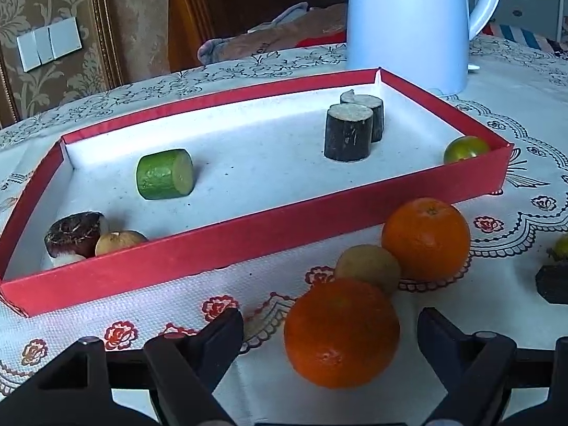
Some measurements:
Query: how wide would u say the orange seen at [341, 327] is
Options: 2.7 cm | 1.8 cm | 1.1 cm | 4.3 cm
Result: 4.3 cm
Query: distance camera the orange seen at [341, 327]
Options: 3.3 cm | 5.3 cm | 8.4 cm | 13.4 cm
Result: 13.4 cm
